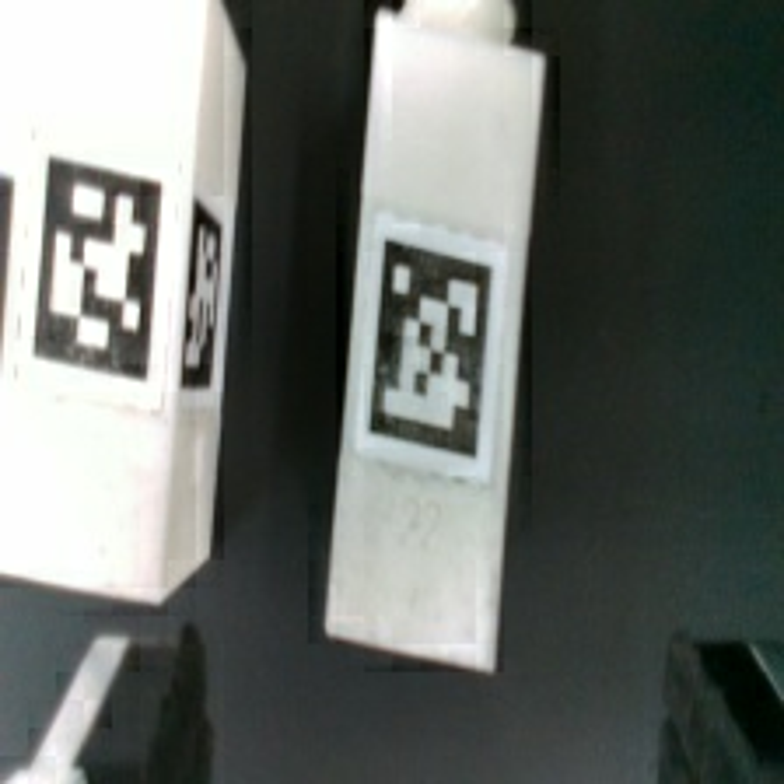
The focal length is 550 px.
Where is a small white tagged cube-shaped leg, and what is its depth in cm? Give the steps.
Pixel: (453, 131)
Edges: (354, 325), (515, 338)
Apparent size = sqrt((515 - 354)^2 + (338 - 325)^2) = 162 px
True size: about 2.8 cm
Distance = focal length * true size / apparent size = 550 * 2.8 / 162 = 9.5 cm
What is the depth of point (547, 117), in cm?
13.3
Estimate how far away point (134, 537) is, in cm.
9.2
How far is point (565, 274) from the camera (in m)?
0.132
